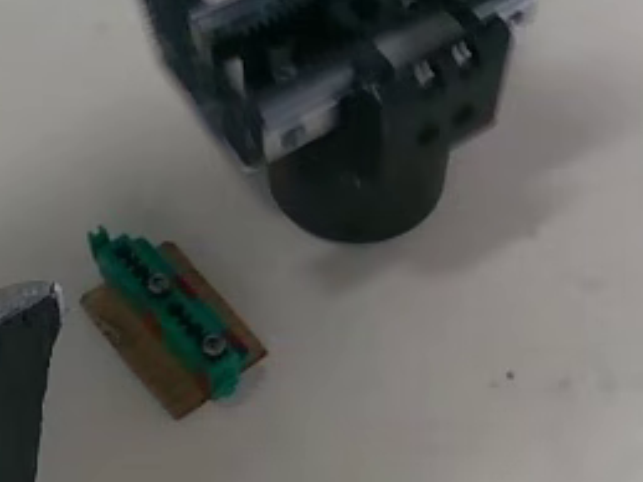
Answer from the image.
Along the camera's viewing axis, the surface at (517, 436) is twenty-one centimetres out.
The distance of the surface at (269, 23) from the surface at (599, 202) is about ten centimetres.
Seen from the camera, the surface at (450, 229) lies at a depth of twenty-four centimetres.
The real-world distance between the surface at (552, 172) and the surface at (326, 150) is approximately seven centimetres.
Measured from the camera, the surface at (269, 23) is twenty centimetres away.
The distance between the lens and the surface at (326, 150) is twenty-two centimetres.
